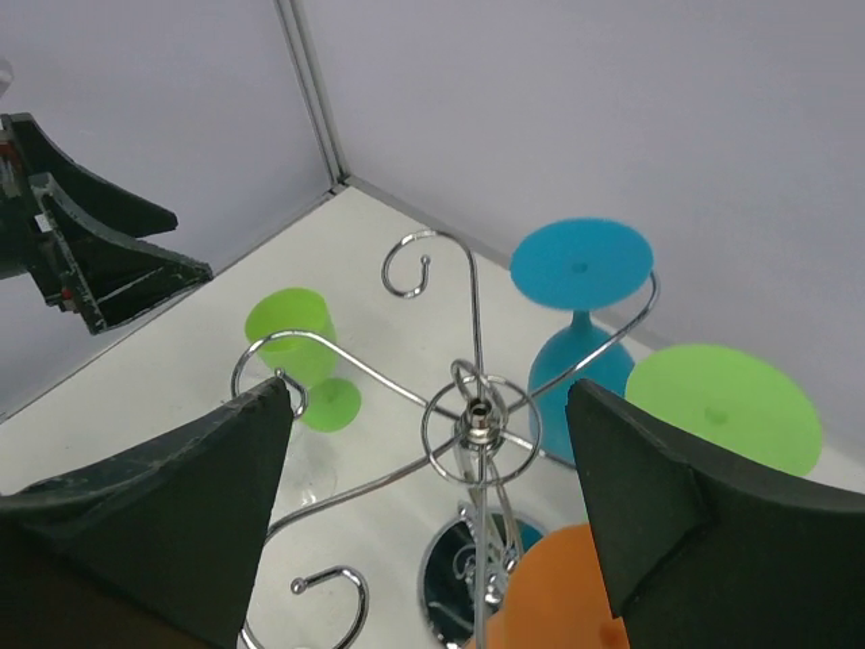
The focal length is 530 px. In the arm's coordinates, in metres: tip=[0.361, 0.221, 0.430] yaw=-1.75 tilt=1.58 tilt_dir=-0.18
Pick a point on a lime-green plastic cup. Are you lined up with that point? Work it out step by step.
Lime-green plastic cup: at (307, 361)
Spot straight below the gripper: (483, 647)
Gap right in the image ≈ -0.157 m
Gap up in the image ≈ 0.226 m
Image right, in the arm's axes = (cos(yaw), sin(yaw)) = (cos(-1.75), sin(-1.75)) = (-0.178, -0.984)
Image up, in the arm's axes = (-sin(yaw), cos(yaw)) = (0.984, -0.178)
Move = gap right × image right + gap up × image up = -0.157 × (-0.178, -0.984) + 0.226 × (0.984, -0.178) = (0.250, 0.114) m
New position = tip + move = (0.361, 0.221) + (0.250, 0.114) = (0.611, 0.335) m
Distance to move = √(0.250² + 0.114²) = 0.275 m
Lined up (within 0.02 m)? 0.275 ≥ 0.02, so no
